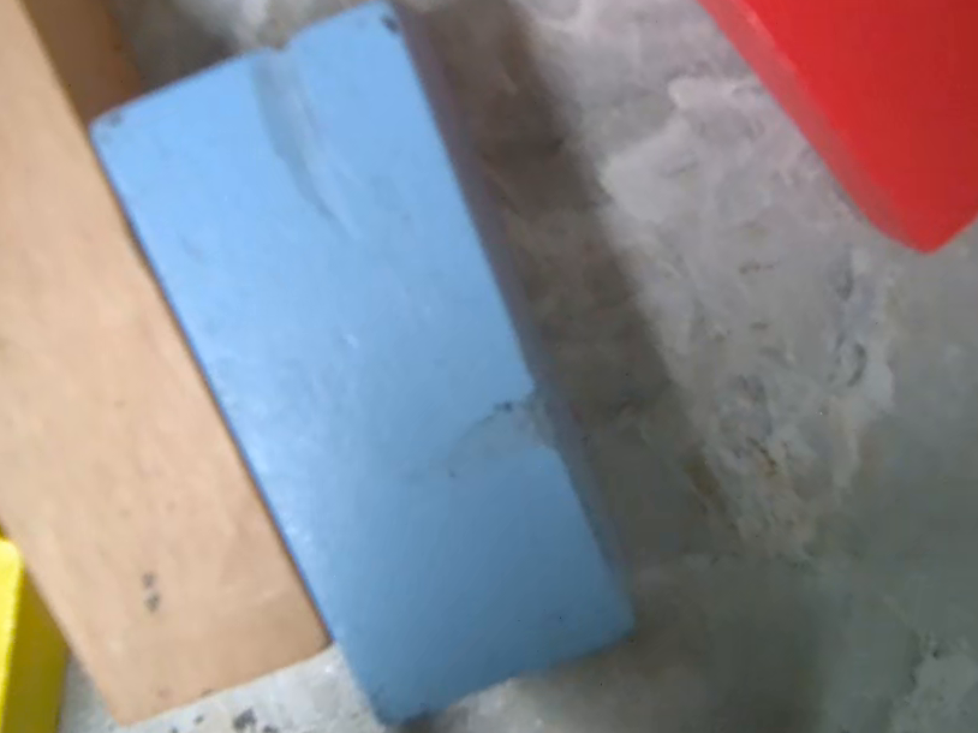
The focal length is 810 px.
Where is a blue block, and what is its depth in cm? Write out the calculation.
Pixel: (287, 172)
Edges: (244, 57), (504, 680)
Span in the image = √((504 − 244)² + (680 − 57)²) = 675 px
Actual span ≈ 5.9 cm
Depth = focal length × actual span / span in the image = 810 × 5.9 / 675 = 7.1 cm
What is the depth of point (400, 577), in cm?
7.9
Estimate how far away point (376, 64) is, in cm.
6.7
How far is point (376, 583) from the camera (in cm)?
7.9
